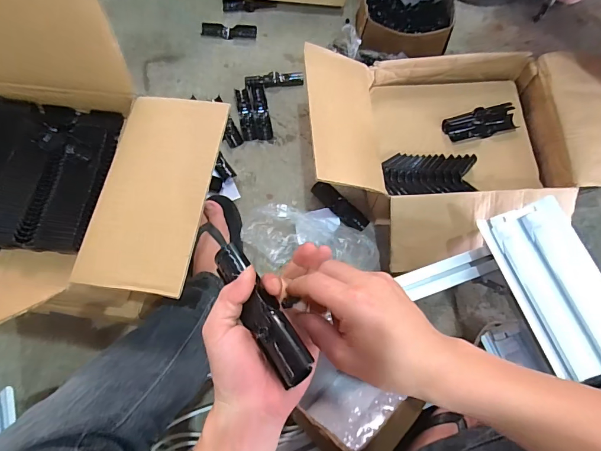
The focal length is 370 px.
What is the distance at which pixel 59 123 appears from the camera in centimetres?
54.6

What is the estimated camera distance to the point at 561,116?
667 millimetres

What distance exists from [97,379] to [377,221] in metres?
0.523

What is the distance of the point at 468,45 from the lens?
913 millimetres

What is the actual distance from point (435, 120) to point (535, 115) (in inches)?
7.51

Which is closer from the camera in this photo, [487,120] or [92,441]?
[92,441]

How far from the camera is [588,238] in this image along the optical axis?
752mm

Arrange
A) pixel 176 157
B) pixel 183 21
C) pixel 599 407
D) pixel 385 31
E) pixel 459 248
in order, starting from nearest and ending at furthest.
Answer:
pixel 599 407 → pixel 176 157 → pixel 459 248 → pixel 385 31 → pixel 183 21

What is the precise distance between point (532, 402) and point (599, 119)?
65.1cm

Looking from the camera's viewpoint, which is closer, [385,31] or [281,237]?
[281,237]

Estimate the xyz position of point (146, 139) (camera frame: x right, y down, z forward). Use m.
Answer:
(-0.199, -0.112, 0.487)

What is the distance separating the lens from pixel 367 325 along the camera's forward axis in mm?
268

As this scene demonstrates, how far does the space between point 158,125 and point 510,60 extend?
0.682 meters

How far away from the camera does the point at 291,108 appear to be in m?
0.834

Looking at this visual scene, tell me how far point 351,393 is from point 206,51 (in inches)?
31.69

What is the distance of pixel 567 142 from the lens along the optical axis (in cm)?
65.2

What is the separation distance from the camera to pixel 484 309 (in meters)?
0.688

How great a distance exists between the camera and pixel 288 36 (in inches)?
35.32

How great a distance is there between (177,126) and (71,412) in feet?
1.096

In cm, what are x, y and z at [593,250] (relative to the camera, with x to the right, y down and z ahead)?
(58.2, 5.0, 74.6)

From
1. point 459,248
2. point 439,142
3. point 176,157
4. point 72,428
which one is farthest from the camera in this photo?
point 439,142

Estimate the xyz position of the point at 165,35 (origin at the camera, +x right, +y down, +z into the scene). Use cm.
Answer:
(-32.4, -45.8, 90.3)

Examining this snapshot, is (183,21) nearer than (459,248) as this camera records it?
No
